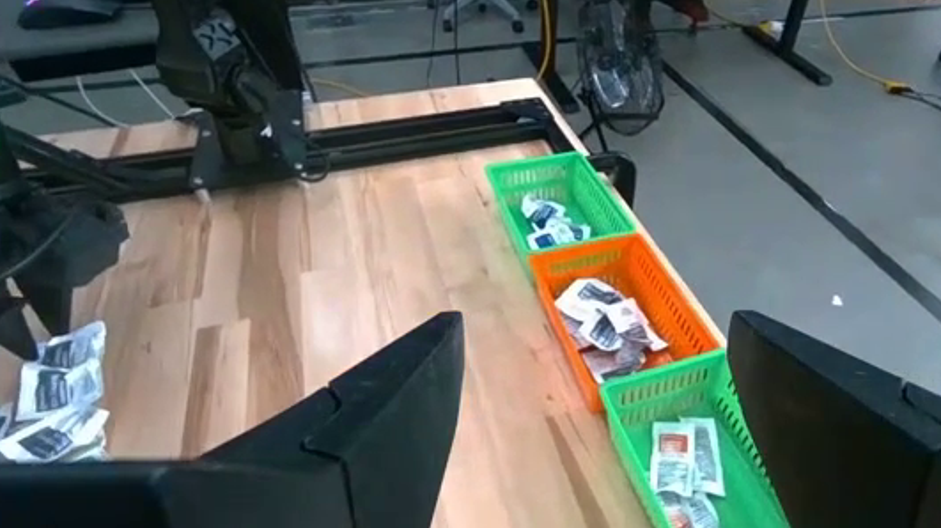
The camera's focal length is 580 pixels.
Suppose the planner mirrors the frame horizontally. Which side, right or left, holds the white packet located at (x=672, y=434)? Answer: left
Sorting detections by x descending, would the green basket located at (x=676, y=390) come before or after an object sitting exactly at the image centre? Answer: before
